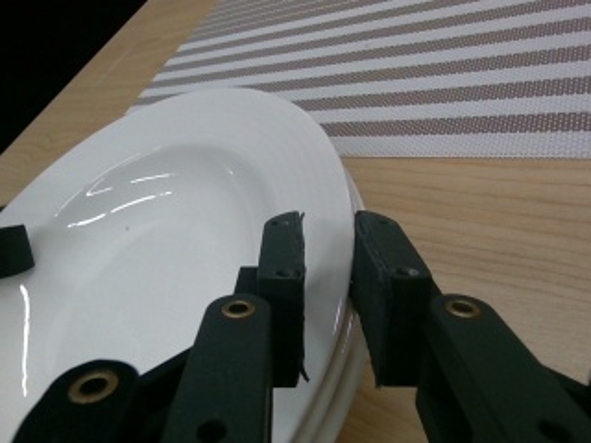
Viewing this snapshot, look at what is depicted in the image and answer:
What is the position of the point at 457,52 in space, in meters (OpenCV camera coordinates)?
(0.090, -0.094, 0.222)

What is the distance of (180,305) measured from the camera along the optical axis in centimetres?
17.4

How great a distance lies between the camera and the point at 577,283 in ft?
0.43

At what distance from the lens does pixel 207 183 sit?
7.44 inches

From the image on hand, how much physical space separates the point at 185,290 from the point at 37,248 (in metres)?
0.09

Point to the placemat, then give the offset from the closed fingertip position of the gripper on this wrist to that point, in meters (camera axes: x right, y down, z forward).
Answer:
(505, 83), offset (0.093, -0.073, 0.082)

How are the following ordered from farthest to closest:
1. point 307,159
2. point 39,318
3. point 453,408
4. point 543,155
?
point 39,318 > point 543,155 > point 307,159 > point 453,408

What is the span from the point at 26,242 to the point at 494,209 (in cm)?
21.5

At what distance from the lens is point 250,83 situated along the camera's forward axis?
29.9 cm

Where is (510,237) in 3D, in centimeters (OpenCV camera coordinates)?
(8.0, 0.6, 14.9)

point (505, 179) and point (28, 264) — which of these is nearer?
point (505, 179)

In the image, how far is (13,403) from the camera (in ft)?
0.58

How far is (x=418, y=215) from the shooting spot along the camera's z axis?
0.565 feet

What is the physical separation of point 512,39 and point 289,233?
193 mm

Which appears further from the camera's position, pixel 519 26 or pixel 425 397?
pixel 519 26

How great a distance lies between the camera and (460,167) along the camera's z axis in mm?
177

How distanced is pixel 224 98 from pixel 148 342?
0.379ft

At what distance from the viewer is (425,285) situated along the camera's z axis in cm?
7.2
